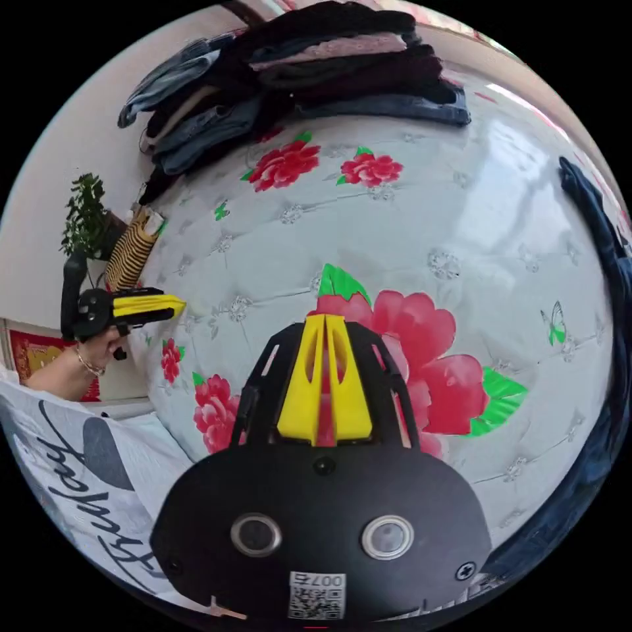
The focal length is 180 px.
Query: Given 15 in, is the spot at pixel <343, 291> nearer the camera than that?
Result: yes
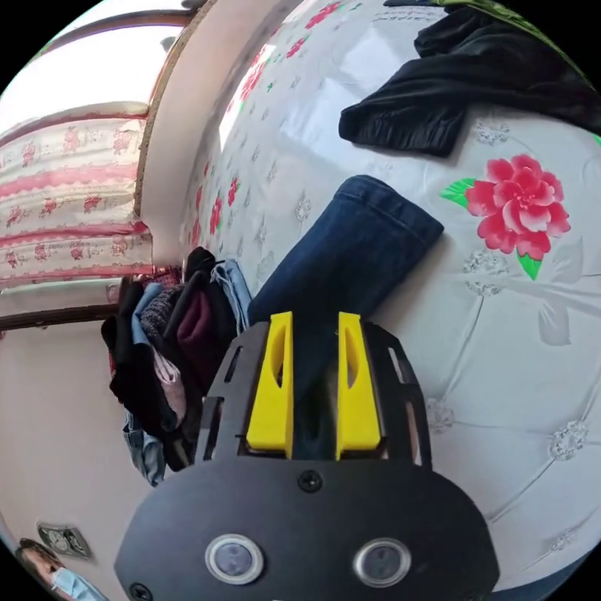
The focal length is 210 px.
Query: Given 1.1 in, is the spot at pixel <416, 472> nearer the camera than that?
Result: no
